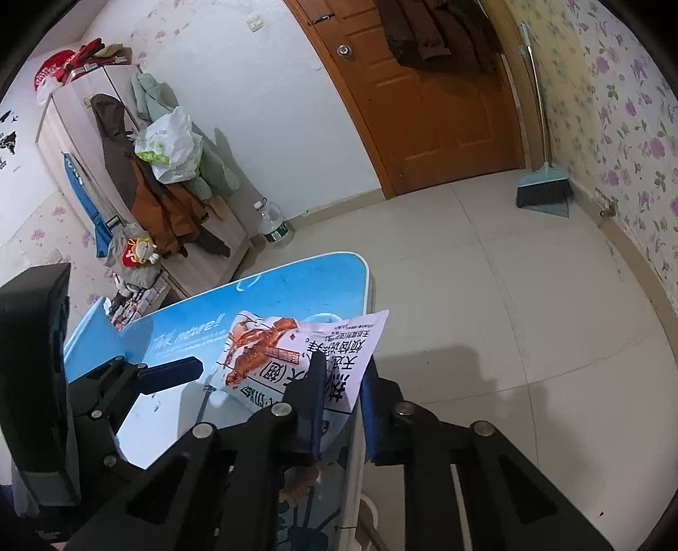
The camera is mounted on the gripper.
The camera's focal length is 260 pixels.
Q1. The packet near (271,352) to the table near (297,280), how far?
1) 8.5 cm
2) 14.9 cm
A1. 1

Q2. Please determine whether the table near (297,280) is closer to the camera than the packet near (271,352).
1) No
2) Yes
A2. 1

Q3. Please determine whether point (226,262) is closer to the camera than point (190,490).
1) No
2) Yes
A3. 1

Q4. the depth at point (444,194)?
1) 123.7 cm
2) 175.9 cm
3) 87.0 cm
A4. 1

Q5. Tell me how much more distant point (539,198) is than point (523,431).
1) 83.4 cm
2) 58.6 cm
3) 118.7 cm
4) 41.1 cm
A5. 4

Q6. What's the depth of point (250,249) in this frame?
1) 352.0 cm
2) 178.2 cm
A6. 2

